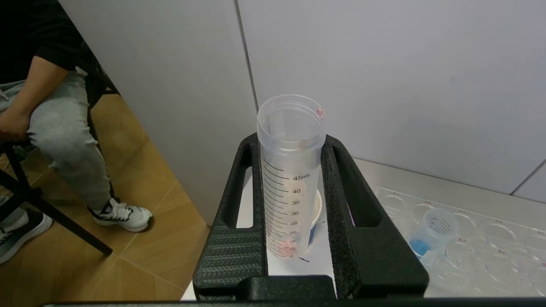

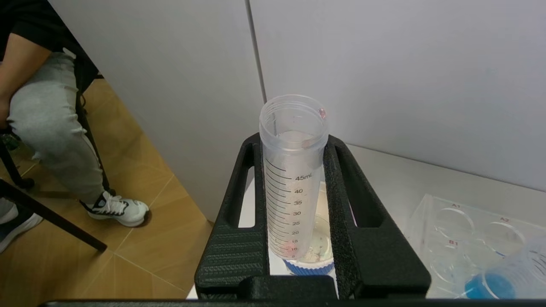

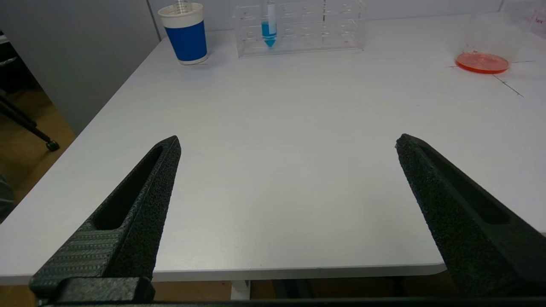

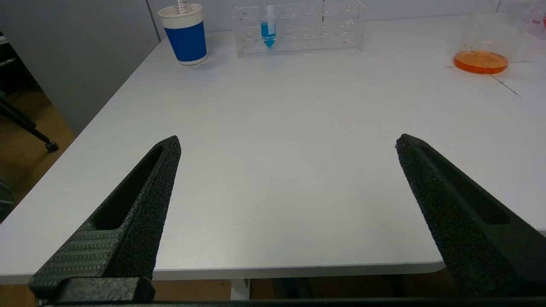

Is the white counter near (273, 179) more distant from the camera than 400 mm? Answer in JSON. {"answer": false}
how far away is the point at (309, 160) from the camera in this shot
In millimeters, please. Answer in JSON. {"answer_mm": 302}
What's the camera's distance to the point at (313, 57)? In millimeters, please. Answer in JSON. {"answer_mm": 504}
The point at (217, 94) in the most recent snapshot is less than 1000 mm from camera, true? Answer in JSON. {"answer": true}
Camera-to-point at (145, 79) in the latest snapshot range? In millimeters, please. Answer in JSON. {"answer_mm": 488}
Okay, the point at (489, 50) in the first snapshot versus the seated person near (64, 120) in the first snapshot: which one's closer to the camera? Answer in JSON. {"answer": "point at (489, 50) in the first snapshot"}
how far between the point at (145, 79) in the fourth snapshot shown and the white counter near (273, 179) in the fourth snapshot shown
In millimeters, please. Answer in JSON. {"answer_mm": 341}
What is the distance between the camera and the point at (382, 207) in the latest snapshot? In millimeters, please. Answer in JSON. {"answer_mm": 250}
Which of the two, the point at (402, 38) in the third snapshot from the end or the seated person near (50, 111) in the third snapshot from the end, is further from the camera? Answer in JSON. {"answer": "seated person near (50, 111) in the third snapshot from the end"}
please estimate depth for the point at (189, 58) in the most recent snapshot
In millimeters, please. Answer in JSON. {"answer_mm": 509}
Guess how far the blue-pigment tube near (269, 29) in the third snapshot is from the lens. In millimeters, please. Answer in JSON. {"answer_mm": 510}
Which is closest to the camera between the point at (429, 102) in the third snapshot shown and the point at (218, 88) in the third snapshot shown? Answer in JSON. {"answer": "point at (429, 102) in the third snapshot shown"}
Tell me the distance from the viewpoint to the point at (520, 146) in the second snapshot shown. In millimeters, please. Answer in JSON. {"answer_mm": 295}
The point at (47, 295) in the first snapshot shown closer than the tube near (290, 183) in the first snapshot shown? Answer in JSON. {"answer": false}
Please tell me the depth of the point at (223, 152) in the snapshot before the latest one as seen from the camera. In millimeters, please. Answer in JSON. {"answer_mm": 324}
